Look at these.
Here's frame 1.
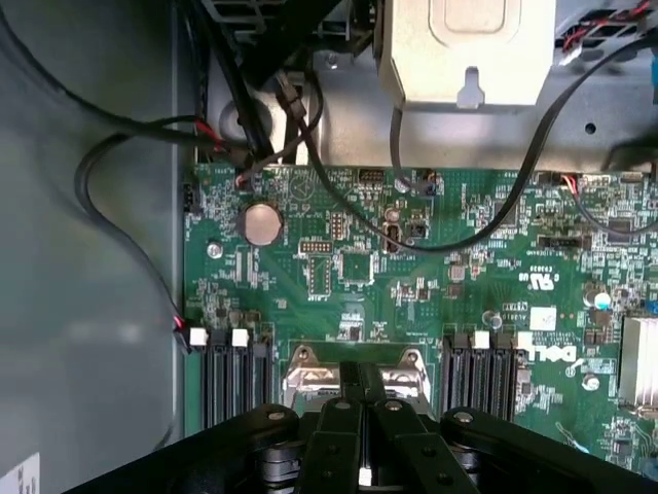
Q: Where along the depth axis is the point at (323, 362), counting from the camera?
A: The point at (323, 362) sits about 21.0 centimeters away.
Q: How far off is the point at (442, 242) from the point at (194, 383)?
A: Best guess: 14.7 centimeters.
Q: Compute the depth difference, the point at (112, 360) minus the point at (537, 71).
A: The point at (112, 360) sits 3.0 centimeters further back.
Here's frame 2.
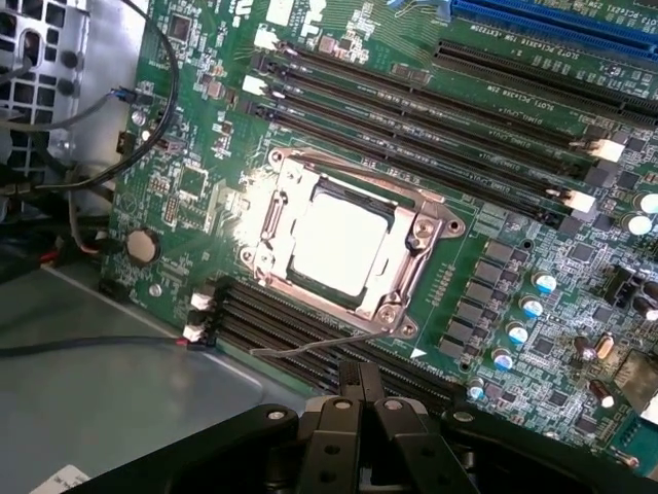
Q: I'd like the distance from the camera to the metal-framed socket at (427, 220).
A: About 18.4 centimeters.
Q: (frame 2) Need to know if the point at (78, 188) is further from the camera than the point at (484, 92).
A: Yes.
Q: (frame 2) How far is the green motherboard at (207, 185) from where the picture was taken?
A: Its depth is about 22.3 centimeters.
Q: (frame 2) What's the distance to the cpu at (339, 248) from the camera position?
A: It's about 19.8 centimeters away.
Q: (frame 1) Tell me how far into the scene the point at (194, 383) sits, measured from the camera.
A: The camera is 21.1 centimeters from the point at (194, 383).
